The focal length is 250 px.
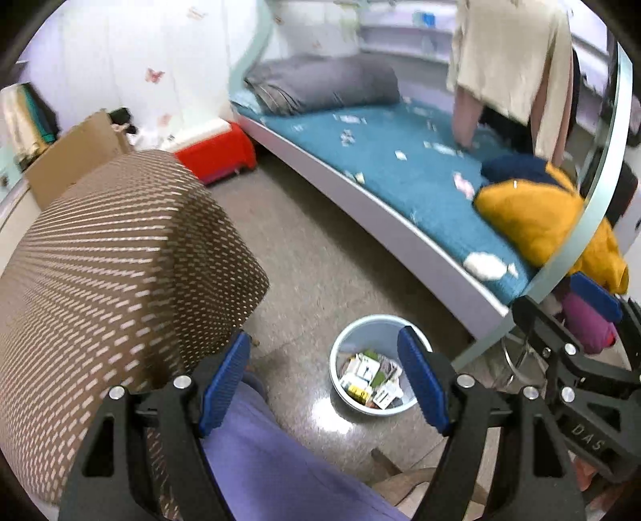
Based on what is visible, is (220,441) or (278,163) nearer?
(220,441)

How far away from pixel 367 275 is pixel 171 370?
0.90 meters

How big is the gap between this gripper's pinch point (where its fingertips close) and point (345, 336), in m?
0.47

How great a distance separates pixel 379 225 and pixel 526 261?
1.419ft

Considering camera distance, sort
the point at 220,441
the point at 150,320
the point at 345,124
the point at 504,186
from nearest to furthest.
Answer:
1. the point at 150,320
2. the point at 220,441
3. the point at 504,186
4. the point at 345,124

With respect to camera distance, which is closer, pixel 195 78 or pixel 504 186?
pixel 504 186

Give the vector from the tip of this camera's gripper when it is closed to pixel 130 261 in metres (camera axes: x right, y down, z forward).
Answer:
(-0.149, -0.039, 0.017)

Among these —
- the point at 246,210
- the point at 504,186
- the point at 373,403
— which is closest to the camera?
the point at 504,186

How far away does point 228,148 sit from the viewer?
4.333ft

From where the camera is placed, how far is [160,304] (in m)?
0.14

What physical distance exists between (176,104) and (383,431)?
2061 mm

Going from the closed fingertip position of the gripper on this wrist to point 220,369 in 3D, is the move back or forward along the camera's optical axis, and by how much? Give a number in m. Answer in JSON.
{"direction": "back", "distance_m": 0.047}

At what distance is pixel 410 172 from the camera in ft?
2.35

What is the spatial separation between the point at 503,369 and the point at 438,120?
1.33 meters

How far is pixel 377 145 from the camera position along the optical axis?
33.68 inches

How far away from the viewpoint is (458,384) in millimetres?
71

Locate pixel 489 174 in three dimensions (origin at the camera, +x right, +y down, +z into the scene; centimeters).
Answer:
(59.5, -33.3, 68.5)

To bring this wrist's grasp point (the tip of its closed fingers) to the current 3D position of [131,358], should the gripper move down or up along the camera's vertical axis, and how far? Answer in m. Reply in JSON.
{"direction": "down", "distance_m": 0.020}

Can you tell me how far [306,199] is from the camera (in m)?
1.33

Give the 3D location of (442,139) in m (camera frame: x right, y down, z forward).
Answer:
(0.560, -0.601, 0.944)

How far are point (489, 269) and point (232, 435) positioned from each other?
55.9 centimetres

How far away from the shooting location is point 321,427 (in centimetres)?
64.9

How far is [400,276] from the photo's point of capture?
98.9 cm

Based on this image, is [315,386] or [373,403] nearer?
[373,403]

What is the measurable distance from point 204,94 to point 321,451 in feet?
6.66

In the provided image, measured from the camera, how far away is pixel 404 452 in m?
0.58

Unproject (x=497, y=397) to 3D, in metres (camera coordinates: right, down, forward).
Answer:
(0.065, 0.048, 0.065)
